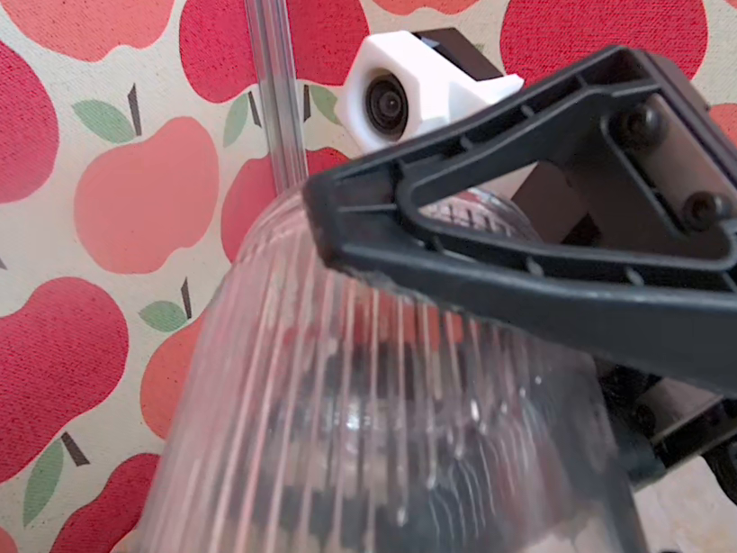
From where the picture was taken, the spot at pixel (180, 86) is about 633 millimetres away.
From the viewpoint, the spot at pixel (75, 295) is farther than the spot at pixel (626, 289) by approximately 476 millimetres.
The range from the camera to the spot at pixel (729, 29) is 505 millimetres.
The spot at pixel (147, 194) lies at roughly 618 millimetres from the camera.
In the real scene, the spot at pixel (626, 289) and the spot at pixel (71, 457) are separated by 607 millimetres, point to point.
